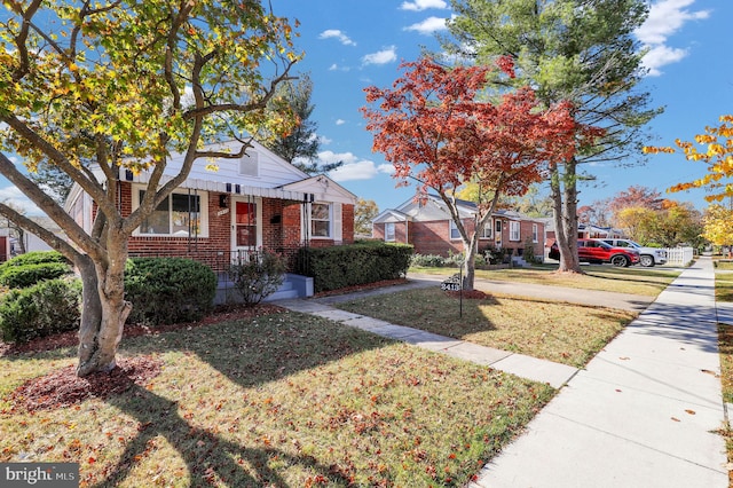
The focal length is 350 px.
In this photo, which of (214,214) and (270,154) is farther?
(270,154)

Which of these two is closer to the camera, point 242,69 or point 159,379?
point 159,379

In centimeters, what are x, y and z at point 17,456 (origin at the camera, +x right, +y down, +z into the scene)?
(-274, 167, 273)

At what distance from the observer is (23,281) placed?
355 inches

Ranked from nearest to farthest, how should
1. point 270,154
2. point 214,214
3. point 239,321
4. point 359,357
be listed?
point 359,357 → point 239,321 → point 214,214 → point 270,154

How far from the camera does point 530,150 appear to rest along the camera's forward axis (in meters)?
9.20

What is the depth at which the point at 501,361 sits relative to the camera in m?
4.86

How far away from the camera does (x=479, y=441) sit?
9.64 ft

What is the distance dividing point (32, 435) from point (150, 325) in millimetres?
3604

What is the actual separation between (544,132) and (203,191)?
950 cm

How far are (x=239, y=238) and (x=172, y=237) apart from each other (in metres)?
2.07

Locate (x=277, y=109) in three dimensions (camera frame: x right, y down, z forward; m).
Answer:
(-1.47, -2.24, 5.78)

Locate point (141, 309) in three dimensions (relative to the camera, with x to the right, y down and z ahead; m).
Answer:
(-4.09, 1.20, 6.32)

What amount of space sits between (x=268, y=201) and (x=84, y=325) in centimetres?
812

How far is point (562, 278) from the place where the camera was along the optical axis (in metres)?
14.6

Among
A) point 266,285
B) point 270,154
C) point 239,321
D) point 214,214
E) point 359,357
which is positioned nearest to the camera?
point 359,357

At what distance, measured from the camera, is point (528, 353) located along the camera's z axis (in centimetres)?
524

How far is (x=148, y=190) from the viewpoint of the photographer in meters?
4.16

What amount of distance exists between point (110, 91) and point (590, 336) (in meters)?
7.78

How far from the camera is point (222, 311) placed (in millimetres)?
7781

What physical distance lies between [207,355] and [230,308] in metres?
3.00

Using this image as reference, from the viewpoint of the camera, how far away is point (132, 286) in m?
6.17

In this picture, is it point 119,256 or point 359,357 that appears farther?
point 359,357
